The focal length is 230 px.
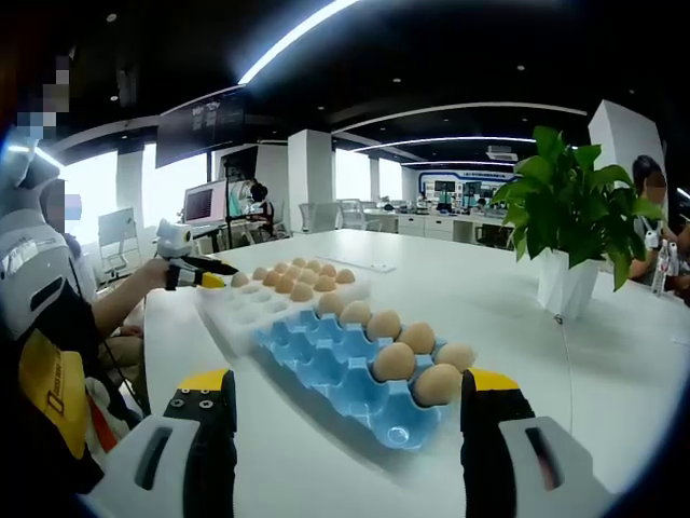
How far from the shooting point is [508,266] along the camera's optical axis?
0.63 m

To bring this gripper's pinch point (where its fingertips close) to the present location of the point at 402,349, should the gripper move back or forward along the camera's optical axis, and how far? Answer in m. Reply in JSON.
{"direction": "forward", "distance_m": 0.072}

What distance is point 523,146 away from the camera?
373.0cm

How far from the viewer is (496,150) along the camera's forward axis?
453.4 cm

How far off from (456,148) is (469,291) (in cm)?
609.5

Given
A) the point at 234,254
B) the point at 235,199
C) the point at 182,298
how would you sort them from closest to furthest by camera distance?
the point at 182,298
the point at 234,254
the point at 235,199

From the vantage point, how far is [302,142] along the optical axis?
4093 mm

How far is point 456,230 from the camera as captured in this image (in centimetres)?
260.9

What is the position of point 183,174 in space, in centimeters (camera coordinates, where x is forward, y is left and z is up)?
(335.6, 328.5, 183.0)

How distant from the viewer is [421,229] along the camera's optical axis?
9.167 feet

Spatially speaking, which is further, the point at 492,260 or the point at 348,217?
the point at 348,217

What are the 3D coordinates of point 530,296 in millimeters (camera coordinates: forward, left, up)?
(401, -424, -70)

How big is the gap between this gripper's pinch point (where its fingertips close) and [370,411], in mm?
75

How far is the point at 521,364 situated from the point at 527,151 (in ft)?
21.24

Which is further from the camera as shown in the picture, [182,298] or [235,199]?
[235,199]

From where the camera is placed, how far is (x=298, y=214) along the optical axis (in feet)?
15.07

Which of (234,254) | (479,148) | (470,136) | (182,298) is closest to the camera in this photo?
(182,298)

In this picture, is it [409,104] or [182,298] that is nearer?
[182,298]

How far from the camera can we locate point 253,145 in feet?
13.85

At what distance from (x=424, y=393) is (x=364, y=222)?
2.98 m

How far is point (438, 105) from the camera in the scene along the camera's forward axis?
274.3 cm

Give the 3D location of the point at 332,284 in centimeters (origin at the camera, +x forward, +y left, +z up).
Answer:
(40.9, 3.0, -3.3)

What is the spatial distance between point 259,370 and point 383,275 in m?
0.41

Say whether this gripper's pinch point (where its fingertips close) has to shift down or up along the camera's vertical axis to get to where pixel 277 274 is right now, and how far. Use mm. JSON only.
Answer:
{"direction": "up", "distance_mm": 39}

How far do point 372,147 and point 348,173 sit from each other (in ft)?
3.01

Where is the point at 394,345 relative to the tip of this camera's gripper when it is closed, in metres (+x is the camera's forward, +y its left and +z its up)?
(0.076, -0.031, -0.020)

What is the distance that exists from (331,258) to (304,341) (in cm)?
52.0
